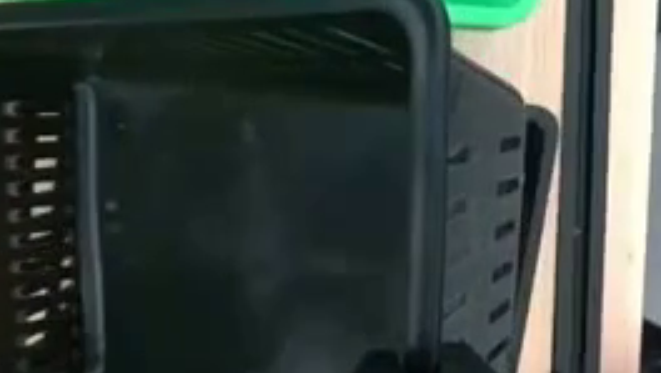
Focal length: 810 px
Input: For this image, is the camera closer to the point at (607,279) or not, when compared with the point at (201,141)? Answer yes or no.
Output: no
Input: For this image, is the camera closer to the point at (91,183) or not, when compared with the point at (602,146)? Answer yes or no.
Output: yes
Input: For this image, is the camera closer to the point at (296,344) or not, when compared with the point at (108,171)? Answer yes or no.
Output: yes
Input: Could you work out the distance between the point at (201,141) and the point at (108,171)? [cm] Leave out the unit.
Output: 3.5
